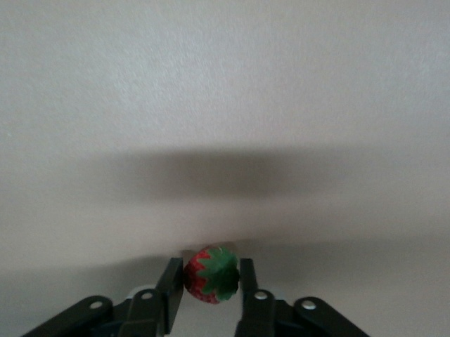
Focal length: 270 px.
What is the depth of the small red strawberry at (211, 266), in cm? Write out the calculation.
Actual size ≈ 2.9 cm
Endpoints: (211, 247), (211, 302)
Size in the image = 302 - 247 = 55 px
Depth = focal length * actual size / size in the image = 270 * 2.9 / 55 = 14.2 cm
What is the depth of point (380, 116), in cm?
15.8
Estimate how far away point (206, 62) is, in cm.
14.7
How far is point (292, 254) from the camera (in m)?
0.169
